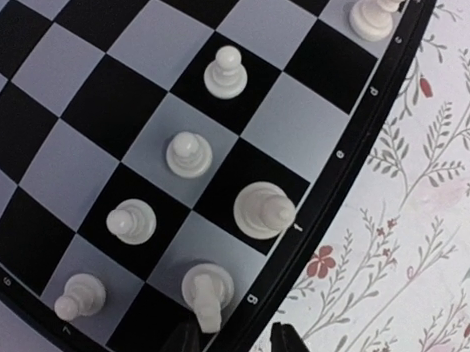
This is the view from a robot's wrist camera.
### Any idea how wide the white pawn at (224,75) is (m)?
0.016 m

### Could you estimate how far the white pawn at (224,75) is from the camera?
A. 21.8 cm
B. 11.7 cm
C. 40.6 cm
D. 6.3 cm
B.

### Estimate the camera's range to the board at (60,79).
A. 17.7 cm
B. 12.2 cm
B.

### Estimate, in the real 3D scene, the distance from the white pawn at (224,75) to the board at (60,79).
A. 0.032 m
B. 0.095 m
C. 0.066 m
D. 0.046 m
C.

